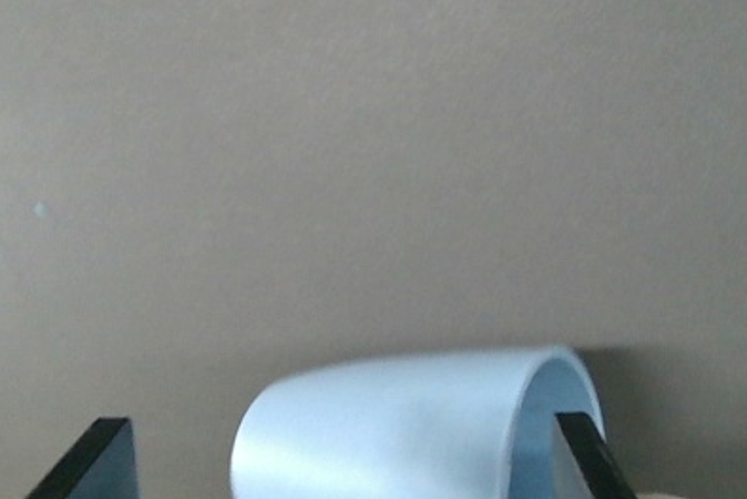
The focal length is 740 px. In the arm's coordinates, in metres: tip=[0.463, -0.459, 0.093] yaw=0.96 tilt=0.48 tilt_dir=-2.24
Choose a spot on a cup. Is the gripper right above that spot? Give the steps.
Cup: at (387, 482)
Going straight down, the gripper lands at: (424, 405)
Offset right in the picture ≈ -0.005 m
Offset up in the picture ≈ -0.018 m
Picture right, in the arm's axes = (cos(yaw), sin(yaw)) = (cos(0.96), sin(0.96)) = (0.574, 0.819)
Picture up, in the arm's axes = (-sin(yaw), cos(yaw)) = (-0.819, 0.574)
Move = offset right × picture right + offset up × picture up = -0.005 × (0.574, 0.819) + (-0.018) × (-0.819, 0.574) = (0.012, -0.014) m
Goal = tip + move = (0.463, -0.459) + (0.012, -0.014) = (0.475, -0.473) m
Length of the move = √(0.012² + (-0.014)²) = 0.018 m
Lined up (within 0.02 m)? 0.018 < 0.02, so yes
